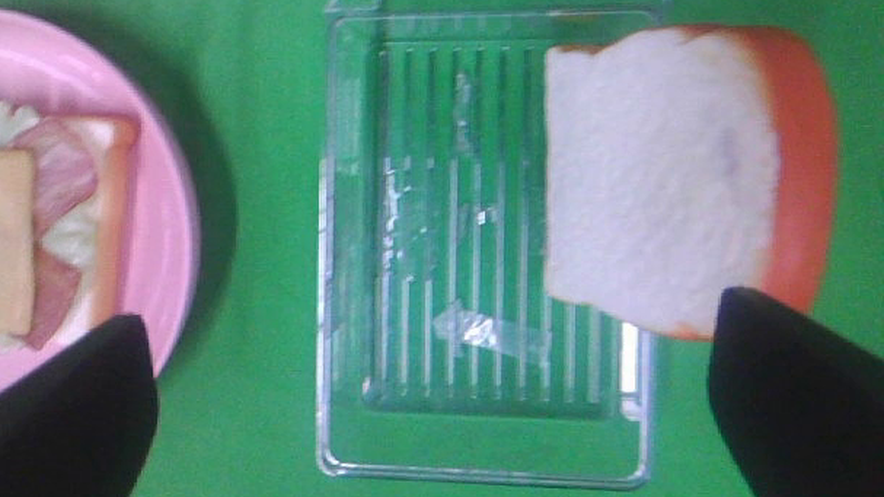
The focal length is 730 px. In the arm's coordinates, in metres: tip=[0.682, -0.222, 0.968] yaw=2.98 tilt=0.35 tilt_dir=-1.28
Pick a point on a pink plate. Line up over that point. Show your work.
Pink plate: pixel (12, 56)
Spot straight below the gripper: (481, 209)
Gap right in the picture ≈ -0.223 m
Gap up in the picture ≈ 0.070 m
Picture right, in the arm's axes = (cos(yaw), sin(yaw)) = (cos(2.98), sin(2.98)) = (-0.987, 0.161)
Picture up, in the arm's axes = (-sin(yaw), cos(yaw)) = (-0.161, -0.987)
Move = gap right × picture right + gap up × picture up = -0.223 × (-0.987, 0.161) + 0.070 × (-0.161, -0.987) = (0.209, -0.105) m
Target = tip + move = (0.682, -0.222) + (0.209, -0.105) = (0.891, -0.327) m
Length of the move = √(0.209² + (-0.105)²) = 0.234 m
Lined up before the move (within 0.02 m)? 0.234 ≥ 0.02, so no
